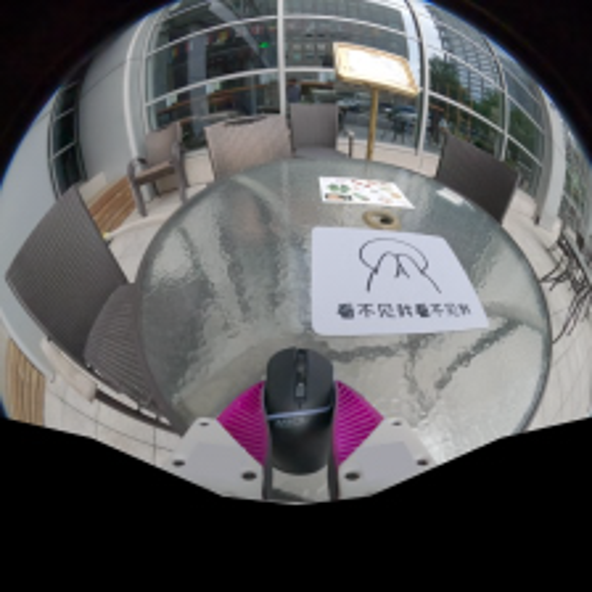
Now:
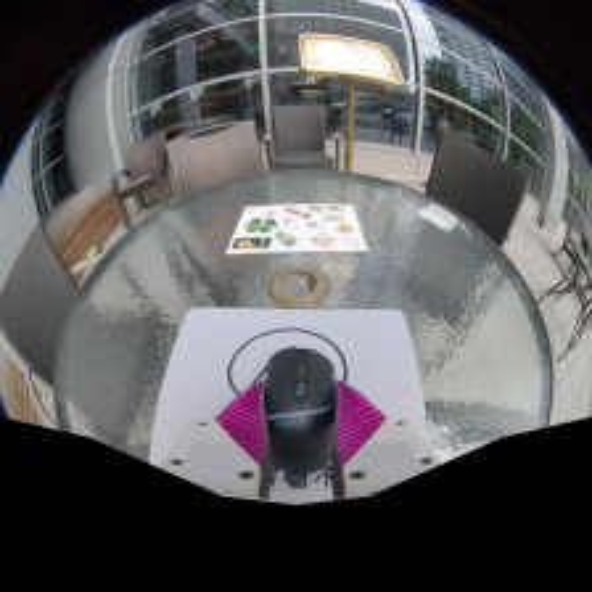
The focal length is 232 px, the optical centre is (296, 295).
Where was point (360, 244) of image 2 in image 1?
[409, 206]
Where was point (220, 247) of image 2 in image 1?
[315, 199]
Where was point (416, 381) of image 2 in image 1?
[462, 271]
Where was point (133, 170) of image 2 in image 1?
[148, 159]
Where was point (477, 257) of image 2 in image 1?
[480, 223]
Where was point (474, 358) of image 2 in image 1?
[489, 269]
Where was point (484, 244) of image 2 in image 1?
[485, 217]
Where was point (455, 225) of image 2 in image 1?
[464, 204]
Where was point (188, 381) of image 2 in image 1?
[334, 266]
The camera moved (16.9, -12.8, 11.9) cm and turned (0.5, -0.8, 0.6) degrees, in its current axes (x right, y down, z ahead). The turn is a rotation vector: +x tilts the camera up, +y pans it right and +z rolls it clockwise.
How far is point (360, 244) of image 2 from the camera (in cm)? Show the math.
Same point in image 1: (409, 206)
Lens distortion: too large to triangulate
Estimated depth ≈ 35.0 cm
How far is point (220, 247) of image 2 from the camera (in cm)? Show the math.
Same point in image 1: (315, 199)
Lens distortion: too large to triangulate
Estimated depth ≈ 35.8 cm
